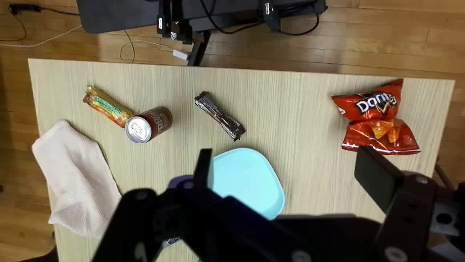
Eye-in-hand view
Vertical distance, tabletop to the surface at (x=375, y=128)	2.7 in
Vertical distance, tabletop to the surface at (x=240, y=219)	19.0 in
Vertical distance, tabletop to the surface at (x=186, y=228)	18.4 in
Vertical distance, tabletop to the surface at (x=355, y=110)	1.7 in
